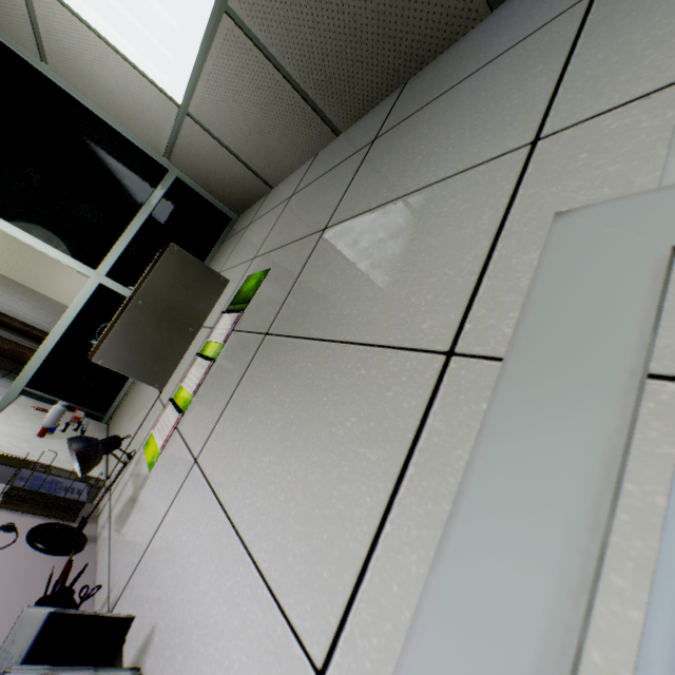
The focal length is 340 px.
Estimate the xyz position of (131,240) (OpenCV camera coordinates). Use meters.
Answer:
(-1.90, -0.89, 3.11)

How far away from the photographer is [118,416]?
2.71 m

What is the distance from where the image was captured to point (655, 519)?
0.30 metres

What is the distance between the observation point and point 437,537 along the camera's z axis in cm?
43

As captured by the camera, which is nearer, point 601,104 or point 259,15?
point 601,104

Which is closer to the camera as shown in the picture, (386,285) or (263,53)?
(386,285)

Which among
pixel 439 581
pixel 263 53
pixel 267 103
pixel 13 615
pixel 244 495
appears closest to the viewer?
pixel 439 581

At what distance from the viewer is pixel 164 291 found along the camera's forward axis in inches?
79.0

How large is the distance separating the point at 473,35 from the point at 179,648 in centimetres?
201

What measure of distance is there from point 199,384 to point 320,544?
1.10m

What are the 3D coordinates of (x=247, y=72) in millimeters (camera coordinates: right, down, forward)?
(-510, -1499, 1907)

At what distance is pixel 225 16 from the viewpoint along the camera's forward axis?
5.48ft

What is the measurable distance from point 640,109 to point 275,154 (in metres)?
2.32

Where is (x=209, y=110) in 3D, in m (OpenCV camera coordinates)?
(-0.88, -1.57, 2.33)

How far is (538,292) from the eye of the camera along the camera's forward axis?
0.48m

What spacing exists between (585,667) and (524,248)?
0.52m

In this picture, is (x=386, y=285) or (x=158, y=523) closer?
(x=386, y=285)

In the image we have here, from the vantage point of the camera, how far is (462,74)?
3.71ft

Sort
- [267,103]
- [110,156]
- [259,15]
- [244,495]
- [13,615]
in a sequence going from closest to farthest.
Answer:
[244,495], [13,615], [259,15], [267,103], [110,156]

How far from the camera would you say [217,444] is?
3.49ft

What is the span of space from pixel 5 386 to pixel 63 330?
174 inches

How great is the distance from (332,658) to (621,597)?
361 millimetres

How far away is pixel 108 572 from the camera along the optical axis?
120cm
